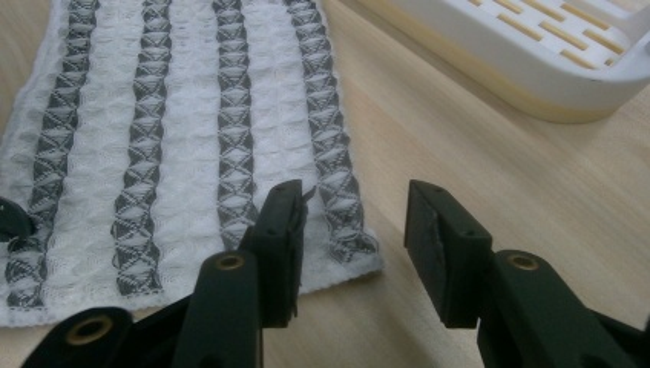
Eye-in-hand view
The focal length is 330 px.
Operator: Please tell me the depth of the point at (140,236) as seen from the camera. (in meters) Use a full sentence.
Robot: The point at (140,236) appears at a camera distance of 0.116 m.
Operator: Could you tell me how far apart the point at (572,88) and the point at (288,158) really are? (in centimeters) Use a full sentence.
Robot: The real-world distance between the point at (572,88) and the point at (288,158) is approximately 10.8 cm.
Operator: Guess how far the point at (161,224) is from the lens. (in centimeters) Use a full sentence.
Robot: The distance from the camera to the point at (161,224) is 11.8 cm.
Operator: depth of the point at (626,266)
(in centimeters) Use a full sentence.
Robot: The point at (626,266) sits 11.3 cm from the camera.
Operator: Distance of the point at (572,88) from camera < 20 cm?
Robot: yes
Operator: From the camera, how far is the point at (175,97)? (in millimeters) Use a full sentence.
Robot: In this image, the depth of the point at (175,97) is roughly 142 mm.
